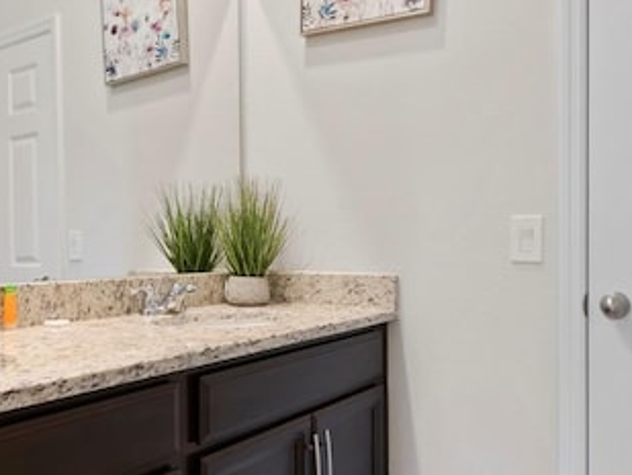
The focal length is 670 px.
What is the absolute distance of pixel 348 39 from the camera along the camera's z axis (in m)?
2.04

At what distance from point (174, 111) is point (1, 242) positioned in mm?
749

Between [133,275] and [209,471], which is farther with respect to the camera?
[133,275]

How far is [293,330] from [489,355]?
2.04ft

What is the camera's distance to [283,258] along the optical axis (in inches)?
85.5

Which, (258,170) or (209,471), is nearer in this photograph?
(209,471)

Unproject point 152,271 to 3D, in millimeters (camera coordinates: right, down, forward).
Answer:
(-495, 102, 2015)

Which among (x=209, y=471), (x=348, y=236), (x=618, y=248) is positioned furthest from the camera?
(x=348, y=236)

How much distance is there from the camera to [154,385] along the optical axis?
46.1 inches

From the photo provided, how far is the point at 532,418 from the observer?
5.86ft

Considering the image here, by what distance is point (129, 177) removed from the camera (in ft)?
6.51

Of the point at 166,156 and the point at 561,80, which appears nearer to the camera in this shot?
the point at 561,80

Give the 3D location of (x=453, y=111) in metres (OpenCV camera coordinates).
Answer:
(0.38, -0.35, 1.88)

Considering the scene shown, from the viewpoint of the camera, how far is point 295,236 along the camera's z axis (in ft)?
7.05

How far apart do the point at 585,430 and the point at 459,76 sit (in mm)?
979

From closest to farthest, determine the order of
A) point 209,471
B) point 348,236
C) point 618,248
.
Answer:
point 209,471, point 618,248, point 348,236

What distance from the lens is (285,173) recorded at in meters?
2.17

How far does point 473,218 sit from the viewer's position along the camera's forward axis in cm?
186

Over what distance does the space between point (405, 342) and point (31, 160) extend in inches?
44.7

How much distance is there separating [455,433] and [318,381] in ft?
1.66

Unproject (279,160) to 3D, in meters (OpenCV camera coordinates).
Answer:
(-0.12, -0.25, 2.18)

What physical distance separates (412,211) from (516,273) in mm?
336

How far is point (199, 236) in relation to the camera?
7.07 feet
